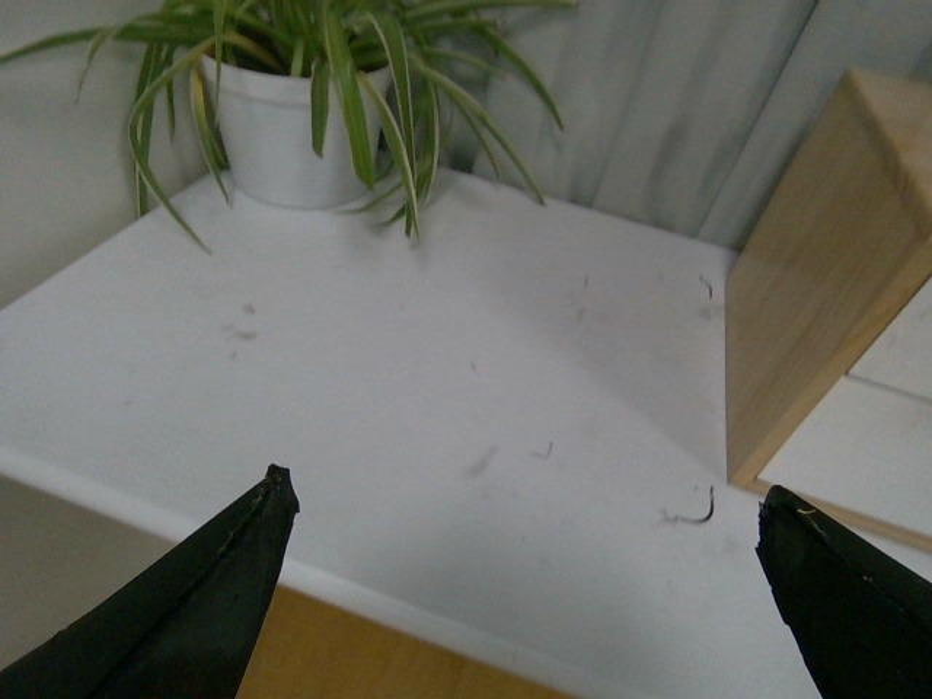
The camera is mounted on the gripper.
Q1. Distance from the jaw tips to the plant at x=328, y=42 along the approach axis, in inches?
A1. Around 16.7 in.

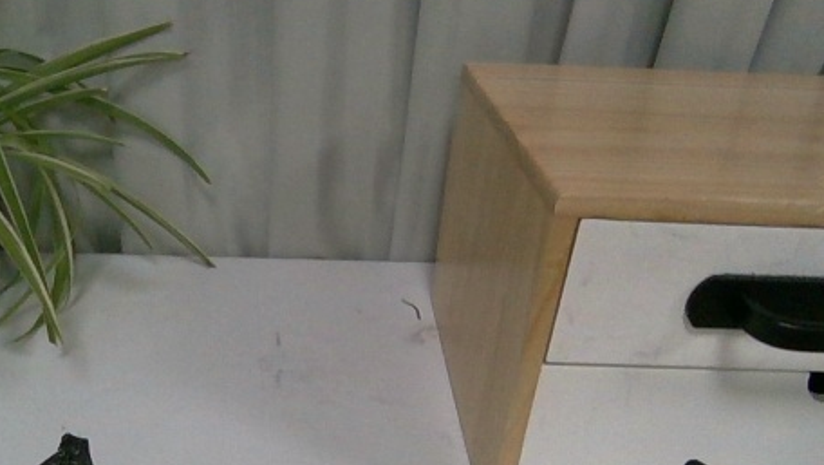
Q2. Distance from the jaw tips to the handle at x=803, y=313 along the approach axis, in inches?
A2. Around 7.9 in.

